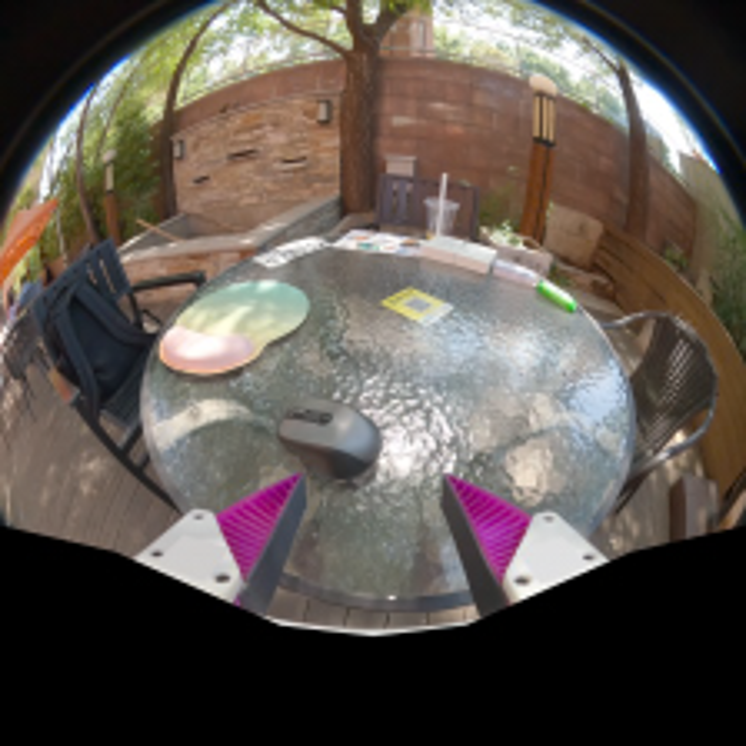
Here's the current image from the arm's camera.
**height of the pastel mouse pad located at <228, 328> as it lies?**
2.7 centimeters

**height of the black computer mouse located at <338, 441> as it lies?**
3.3 centimeters

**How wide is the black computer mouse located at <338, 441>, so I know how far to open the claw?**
5.9 centimeters

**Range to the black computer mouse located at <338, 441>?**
22.0 centimeters

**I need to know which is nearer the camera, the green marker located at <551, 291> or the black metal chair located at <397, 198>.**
The green marker

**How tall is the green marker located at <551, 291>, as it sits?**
2.1 centimeters

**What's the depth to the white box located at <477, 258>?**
56.3 centimeters

